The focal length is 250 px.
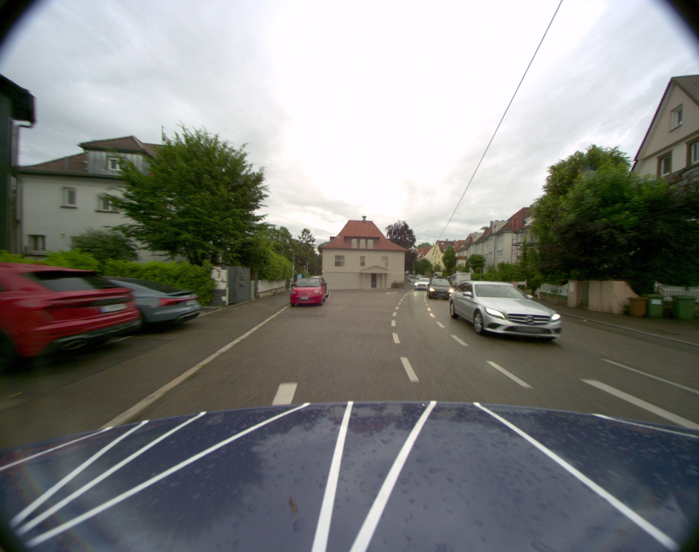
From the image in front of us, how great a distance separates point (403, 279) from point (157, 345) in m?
41.4

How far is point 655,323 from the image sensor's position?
9.59 meters

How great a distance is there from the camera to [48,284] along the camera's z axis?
398cm

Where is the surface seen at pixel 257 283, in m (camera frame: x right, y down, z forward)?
(-6.20, 0.29, 16.21)

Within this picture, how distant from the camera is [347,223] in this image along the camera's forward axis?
46467 millimetres

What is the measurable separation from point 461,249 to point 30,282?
8697cm

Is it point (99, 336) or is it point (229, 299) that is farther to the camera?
point (229, 299)

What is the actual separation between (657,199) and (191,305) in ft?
64.1

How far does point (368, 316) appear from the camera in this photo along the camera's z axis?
9795 millimetres

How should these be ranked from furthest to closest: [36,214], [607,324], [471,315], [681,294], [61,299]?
[36,214] > [681,294] > [607,324] > [471,315] > [61,299]

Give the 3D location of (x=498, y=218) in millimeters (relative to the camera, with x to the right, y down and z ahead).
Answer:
(29010, -11767, 48369)

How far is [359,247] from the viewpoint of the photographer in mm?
43036

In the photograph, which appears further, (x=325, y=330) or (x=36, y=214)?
(x=36, y=214)

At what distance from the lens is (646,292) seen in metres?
11.7

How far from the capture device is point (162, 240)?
11.6 metres

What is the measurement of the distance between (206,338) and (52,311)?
305 centimetres

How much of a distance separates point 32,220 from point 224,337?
19436 millimetres

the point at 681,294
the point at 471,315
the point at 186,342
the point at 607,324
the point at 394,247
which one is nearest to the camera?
the point at 186,342

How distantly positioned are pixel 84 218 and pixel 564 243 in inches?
1180

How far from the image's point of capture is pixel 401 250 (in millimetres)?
47550

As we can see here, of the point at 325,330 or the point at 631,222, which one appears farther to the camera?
the point at 631,222

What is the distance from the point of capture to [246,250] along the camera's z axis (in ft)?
47.2

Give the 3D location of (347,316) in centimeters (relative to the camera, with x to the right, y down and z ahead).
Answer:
(-14, 157, 1008)
